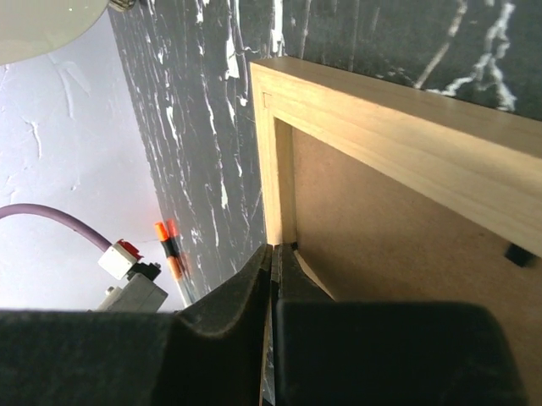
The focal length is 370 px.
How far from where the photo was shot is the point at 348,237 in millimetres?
118

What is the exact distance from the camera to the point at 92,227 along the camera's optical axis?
67.3 centimetres

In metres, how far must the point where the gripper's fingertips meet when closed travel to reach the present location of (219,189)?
0.13

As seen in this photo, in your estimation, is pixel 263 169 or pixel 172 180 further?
pixel 172 180

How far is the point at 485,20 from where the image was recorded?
0.07 meters

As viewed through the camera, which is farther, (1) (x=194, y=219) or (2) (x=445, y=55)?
(1) (x=194, y=219)

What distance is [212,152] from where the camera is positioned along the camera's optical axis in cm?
25.9

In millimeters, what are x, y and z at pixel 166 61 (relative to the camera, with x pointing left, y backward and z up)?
(82, -296, 112)

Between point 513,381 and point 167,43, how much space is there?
29.9cm

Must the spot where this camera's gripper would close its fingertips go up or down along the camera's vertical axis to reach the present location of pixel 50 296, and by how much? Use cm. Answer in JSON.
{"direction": "down", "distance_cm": 15.7}

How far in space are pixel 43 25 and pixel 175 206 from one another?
0.866ft

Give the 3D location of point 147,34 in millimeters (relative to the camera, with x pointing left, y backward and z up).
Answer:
(107, -325, 147)

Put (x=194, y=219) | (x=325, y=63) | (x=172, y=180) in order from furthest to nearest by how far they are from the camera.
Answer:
(x=172, y=180), (x=194, y=219), (x=325, y=63)

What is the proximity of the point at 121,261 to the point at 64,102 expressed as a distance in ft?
1.36

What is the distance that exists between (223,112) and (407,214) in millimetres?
148

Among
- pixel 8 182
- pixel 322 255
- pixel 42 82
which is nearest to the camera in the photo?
pixel 322 255

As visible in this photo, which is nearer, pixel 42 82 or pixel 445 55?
pixel 445 55

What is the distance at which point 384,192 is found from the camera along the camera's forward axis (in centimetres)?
9.4

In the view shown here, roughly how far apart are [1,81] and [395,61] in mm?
578

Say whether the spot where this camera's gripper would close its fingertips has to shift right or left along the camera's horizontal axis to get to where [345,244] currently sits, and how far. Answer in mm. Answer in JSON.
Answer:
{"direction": "right", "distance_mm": 24}

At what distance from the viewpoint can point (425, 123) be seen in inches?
2.64

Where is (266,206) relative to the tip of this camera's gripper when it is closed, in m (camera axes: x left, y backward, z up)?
(0.002, -0.005, 0.018)

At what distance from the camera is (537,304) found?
0.211ft

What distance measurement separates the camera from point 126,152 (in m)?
0.63

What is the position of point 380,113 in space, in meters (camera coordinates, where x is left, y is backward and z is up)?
(-0.023, -0.077, 0.019)

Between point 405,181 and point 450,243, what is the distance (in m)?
0.02

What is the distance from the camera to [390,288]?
0.11 meters
